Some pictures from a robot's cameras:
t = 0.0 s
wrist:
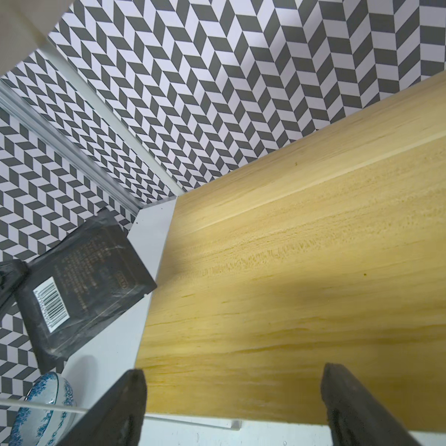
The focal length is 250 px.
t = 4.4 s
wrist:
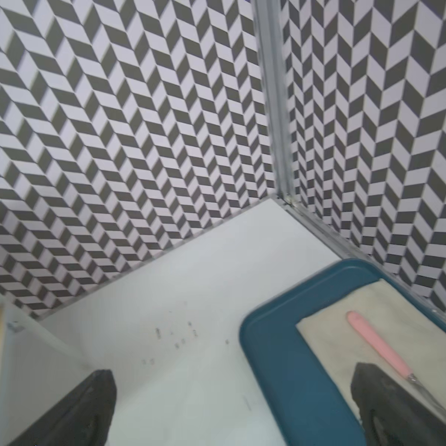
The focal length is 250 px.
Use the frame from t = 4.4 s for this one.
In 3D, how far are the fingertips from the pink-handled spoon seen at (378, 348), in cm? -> 27.5
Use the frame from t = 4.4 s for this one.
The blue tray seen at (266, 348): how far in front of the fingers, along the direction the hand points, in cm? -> 17.0
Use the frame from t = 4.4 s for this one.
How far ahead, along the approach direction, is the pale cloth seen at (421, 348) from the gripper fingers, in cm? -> 13.1
